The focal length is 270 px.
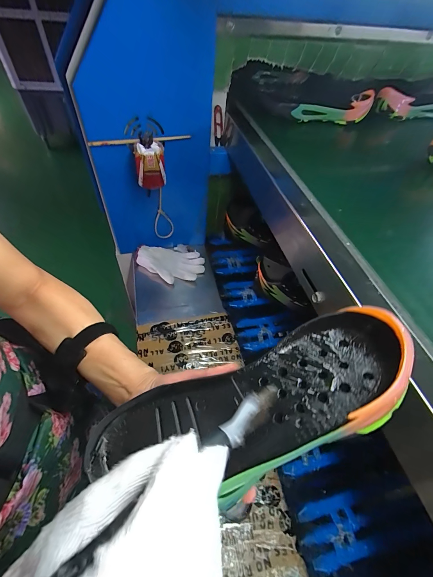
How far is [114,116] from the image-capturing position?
0.809 m

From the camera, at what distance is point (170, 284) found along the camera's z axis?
0.787 meters

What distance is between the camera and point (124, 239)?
82.4 cm

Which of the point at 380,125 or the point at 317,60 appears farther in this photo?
the point at 380,125

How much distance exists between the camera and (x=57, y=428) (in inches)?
12.90

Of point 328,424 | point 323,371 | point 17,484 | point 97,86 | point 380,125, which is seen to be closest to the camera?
point 328,424

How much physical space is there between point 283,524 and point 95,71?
1.129m

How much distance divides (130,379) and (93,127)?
86.3cm

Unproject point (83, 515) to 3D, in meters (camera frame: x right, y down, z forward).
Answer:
(-0.076, 0.129, 0.152)

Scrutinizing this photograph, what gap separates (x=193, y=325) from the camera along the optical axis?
2.311 feet

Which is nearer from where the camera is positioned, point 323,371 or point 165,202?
point 323,371

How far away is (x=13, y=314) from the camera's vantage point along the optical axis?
0.340m

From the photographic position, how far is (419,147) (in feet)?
2.401

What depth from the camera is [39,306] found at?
1.115 feet

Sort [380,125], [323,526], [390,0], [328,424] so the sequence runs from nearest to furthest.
[328,424] → [323,526] → [390,0] → [380,125]

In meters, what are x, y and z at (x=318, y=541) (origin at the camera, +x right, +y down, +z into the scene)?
(0.183, 0.453, 0.481)

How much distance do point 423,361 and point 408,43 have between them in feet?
2.522

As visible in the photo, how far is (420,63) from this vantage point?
65.3cm

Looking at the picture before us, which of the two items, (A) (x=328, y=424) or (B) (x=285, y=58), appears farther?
(B) (x=285, y=58)

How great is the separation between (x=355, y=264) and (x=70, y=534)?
1.187ft

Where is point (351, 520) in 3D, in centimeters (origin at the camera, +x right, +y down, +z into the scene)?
(25.4, 43.6, 50.5)

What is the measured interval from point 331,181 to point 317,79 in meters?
0.283

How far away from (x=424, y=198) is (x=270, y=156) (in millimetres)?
353
